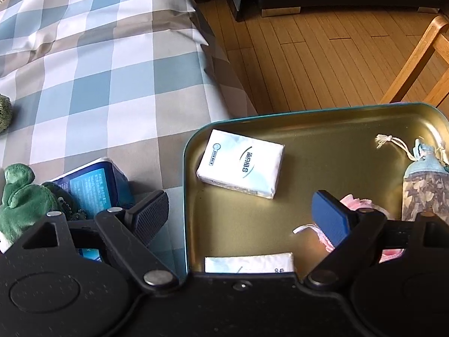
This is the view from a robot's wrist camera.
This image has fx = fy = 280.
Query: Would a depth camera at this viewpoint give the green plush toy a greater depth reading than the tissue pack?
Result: No.
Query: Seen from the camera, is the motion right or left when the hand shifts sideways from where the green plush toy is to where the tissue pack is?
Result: Right.
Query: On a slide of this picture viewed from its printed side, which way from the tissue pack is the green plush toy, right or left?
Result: Left.
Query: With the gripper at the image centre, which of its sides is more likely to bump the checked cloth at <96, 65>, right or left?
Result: Left.
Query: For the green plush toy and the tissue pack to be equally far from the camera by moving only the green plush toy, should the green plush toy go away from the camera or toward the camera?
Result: Away from the camera.
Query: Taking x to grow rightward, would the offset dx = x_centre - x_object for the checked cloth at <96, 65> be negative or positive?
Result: Positive.
